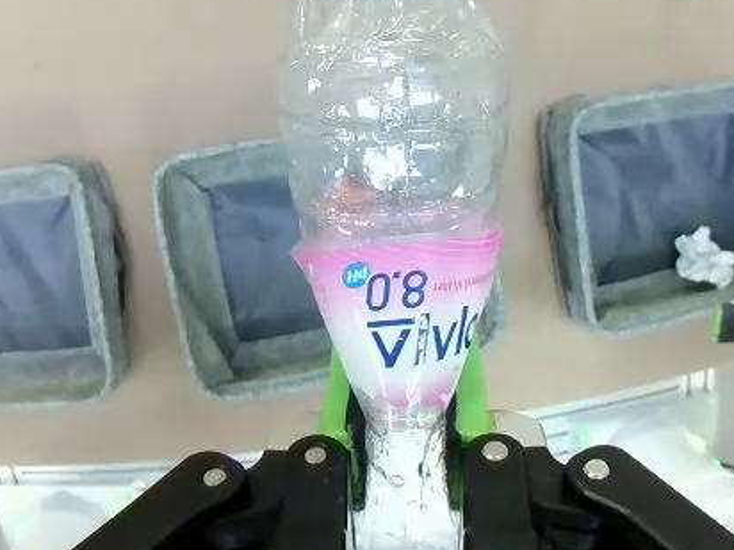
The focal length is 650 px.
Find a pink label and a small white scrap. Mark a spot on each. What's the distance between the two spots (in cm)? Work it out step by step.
Pink label: pixel (403, 303), depth ≈ 11.2 cm
Small white scrap: pixel (704, 262), depth ≈ 62.6 cm
Gap in the image plane ≈ 35.3 cm
Depth gap = 62.6 - 11.2 = 51.4 cm
Straight-line distance = sqrt(gap in the image plane^2 + depth gap^2) = sqrt(35.3^2 + 51.4^2) = 62.4 cm
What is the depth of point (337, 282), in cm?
11.5
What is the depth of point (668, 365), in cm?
67.0
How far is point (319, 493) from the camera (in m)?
0.097
